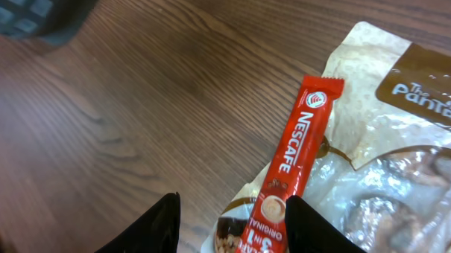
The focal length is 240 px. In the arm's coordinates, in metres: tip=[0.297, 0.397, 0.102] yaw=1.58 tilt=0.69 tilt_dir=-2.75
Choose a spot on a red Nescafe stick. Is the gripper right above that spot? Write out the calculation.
Red Nescafe stick: pixel (264, 235)
Spot straight below the gripper: (268, 189)
Gap right in the picture: about -0.004 m
Gap up in the picture: about -0.030 m
Picture right, in the arm's axes = (cos(yaw), sin(yaw)) = (cos(1.58), sin(1.58)) = (-0.009, 1.000)
Picture up, in the arm's axes = (-sin(yaw), cos(yaw)) = (-1.000, -0.009)
Move = gap right * picture right + gap up * picture up = -0.004 * (-0.009, 1.000) + (-0.030) * (-1.000, -0.009) = (0.030, -0.004) m
Goal = tip + move = (0.297, 0.397) + (0.030, -0.004) = (0.327, 0.393) m
Distance to move = sqrt(0.030^2 + (-0.004)^2) = 0.030 m
Lined up (within 0.02 m)? 0.030 >= 0.02, so no
